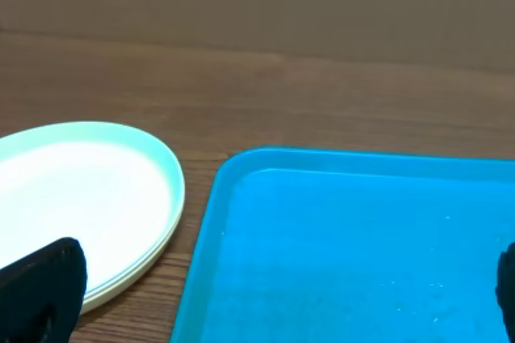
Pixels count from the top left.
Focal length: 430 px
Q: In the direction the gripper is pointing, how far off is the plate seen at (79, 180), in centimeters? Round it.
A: 22
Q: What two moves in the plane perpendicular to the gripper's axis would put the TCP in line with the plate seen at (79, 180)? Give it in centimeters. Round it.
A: left by 18, then down by 13
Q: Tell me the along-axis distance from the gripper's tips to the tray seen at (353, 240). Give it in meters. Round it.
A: 0.17
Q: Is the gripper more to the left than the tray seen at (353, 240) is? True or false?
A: True.
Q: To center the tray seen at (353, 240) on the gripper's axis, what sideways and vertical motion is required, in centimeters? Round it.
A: right by 4, then down by 15
